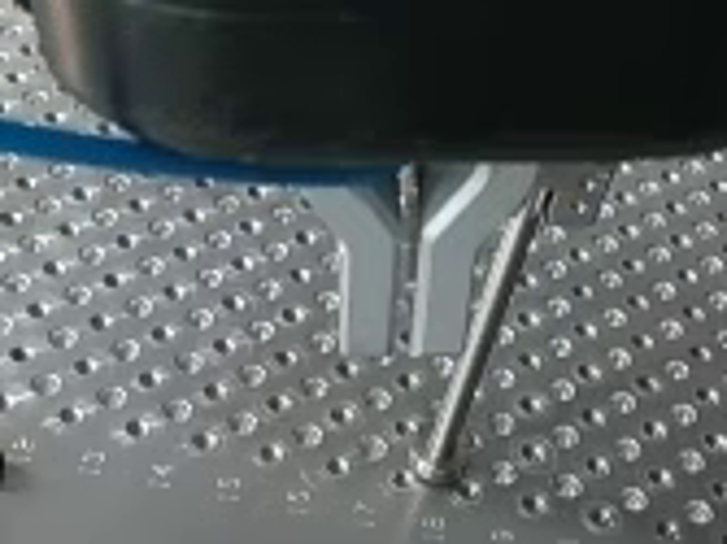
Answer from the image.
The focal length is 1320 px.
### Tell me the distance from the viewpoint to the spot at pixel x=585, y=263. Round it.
Its depth is about 19 inches.

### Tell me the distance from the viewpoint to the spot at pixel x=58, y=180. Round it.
Its depth is about 18 inches.

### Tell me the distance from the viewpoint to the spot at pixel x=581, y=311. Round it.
Its depth is about 18 inches.

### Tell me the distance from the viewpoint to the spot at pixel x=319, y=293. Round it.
Its depth is about 18 inches.

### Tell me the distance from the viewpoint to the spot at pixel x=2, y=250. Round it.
Its depth is about 17 inches.

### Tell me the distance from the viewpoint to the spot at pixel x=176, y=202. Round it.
Its depth is about 18 inches.

